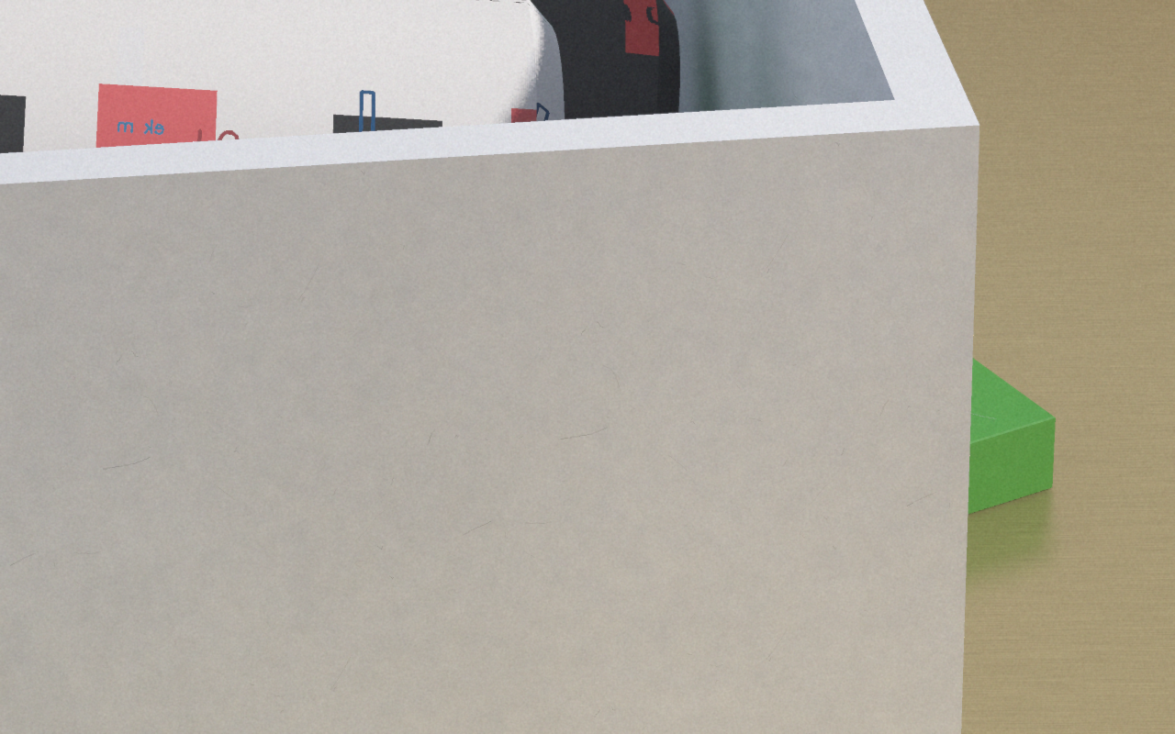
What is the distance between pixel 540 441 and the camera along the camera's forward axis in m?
0.468

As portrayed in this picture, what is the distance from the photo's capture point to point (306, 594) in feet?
1.567

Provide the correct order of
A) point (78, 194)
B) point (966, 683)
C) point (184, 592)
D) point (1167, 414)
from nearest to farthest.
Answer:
point (78, 194) → point (184, 592) → point (966, 683) → point (1167, 414)

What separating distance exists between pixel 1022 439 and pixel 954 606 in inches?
7.97

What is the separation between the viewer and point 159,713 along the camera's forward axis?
1.593 feet

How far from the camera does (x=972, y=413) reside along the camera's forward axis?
0.690 m

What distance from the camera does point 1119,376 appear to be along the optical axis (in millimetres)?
739

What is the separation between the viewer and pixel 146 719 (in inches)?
19.13

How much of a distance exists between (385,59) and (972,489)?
0.179 m

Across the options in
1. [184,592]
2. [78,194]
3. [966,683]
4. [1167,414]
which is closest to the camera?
[78,194]

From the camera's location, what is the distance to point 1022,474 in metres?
0.690

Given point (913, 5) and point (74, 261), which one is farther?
point (913, 5)

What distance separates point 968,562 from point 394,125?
0.565ft

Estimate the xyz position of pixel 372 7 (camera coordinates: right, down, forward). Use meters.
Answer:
(-0.039, -0.065, 0.587)

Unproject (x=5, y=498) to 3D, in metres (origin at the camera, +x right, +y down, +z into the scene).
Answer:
(-0.084, 0.019, 0.466)

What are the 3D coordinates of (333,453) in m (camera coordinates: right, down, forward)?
(-0.037, 0.013, 0.467)

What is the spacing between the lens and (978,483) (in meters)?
0.685

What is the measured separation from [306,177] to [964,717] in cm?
22.9

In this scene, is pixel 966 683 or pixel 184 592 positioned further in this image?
pixel 966 683

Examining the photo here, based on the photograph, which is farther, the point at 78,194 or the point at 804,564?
the point at 804,564

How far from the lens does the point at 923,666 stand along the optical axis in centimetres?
49.2

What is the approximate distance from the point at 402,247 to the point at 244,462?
41 mm

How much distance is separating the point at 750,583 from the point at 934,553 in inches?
1.10
